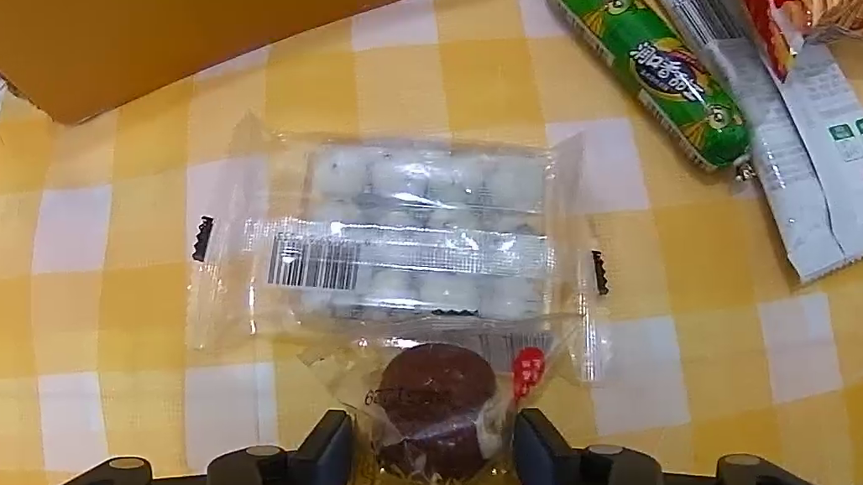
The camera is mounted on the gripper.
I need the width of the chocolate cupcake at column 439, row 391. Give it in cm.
Just about 2.6 cm.

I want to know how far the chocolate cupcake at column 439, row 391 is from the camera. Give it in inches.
About 5.6 in from the camera.

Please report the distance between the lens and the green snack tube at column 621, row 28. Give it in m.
About 0.175 m from the camera.

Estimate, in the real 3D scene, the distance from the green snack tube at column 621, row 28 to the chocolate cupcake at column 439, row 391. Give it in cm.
Around 12.0 cm.

